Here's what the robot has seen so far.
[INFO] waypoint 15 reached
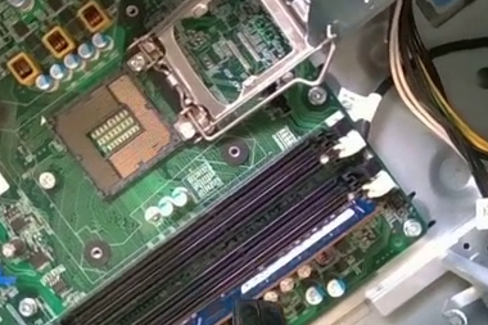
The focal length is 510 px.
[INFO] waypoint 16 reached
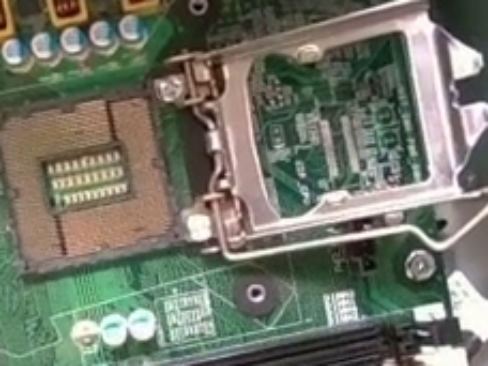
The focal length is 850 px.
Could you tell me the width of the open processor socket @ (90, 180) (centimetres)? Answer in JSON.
{"result_cm": 3.9}
